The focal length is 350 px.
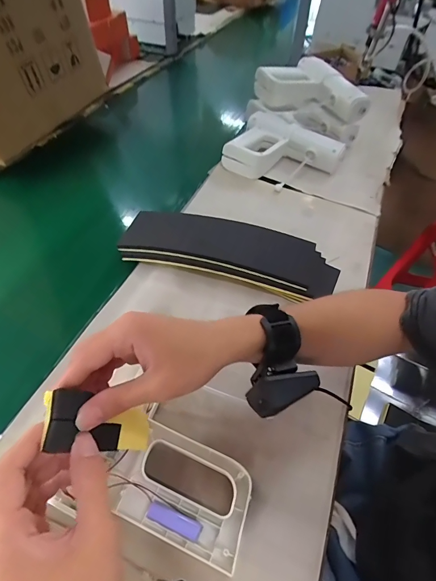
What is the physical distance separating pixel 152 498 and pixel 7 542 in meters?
0.154

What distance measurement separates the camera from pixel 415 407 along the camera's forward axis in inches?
45.82

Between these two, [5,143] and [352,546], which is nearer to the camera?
[352,546]

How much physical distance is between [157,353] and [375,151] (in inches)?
32.17

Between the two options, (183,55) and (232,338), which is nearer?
(232,338)

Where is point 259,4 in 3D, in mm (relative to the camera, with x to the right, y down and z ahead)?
(192, -1337, 1620)

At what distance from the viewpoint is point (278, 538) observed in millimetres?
326

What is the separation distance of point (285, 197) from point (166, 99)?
36.17 inches

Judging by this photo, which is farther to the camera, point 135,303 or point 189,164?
point 189,164

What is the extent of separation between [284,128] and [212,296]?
18.15 inches

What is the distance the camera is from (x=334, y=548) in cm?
39.8

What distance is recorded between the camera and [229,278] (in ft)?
1.677

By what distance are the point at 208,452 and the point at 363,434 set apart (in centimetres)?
26.1

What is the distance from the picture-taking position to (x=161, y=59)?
115.1 cm

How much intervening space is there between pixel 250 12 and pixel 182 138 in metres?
0.754

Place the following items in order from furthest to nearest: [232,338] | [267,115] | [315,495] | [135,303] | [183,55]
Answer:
[183,55] > [267,115] > [135,303] > [315,495] > [232,338]

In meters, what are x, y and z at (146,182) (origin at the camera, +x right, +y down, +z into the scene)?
(-0.388, -0.586, 1.887)

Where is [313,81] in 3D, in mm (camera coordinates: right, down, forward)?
(211, -461, 765)

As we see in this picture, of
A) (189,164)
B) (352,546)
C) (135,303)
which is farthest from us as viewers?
(189,164)

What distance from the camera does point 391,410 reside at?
1.159 m

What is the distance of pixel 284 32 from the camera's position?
6.275ft

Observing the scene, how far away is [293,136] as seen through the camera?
2.411ft

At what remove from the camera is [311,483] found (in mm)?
361
